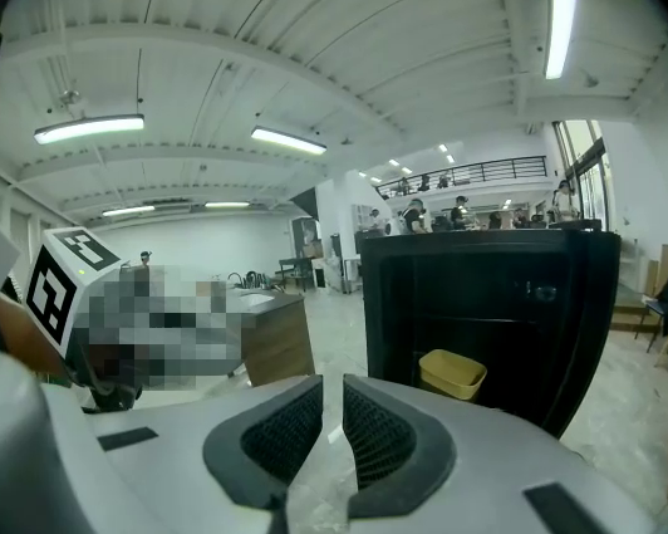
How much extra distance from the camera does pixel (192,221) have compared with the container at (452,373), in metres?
It's 3.93 metres deeper.
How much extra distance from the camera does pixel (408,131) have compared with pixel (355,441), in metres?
It's 2.70 metres deeper.
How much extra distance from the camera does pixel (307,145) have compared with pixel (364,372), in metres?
It's 1.01 metres deeper.
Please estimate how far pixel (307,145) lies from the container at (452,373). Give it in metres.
Roughly 2.93 metres.
